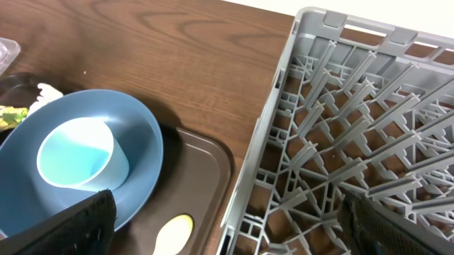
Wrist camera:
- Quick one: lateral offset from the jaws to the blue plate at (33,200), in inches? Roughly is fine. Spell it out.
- Nine inches to the left.
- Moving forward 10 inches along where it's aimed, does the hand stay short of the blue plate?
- No.
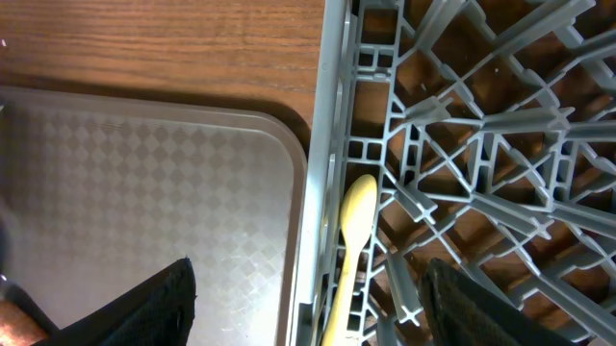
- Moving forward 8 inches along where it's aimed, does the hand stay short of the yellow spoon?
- No.
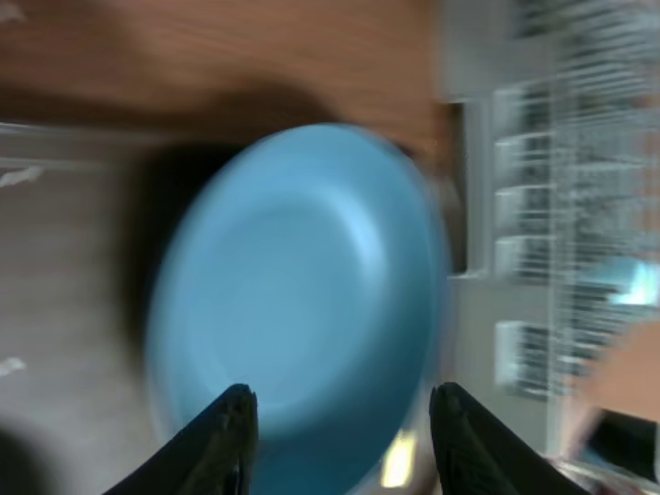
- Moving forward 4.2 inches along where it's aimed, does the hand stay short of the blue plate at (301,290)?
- Yes.
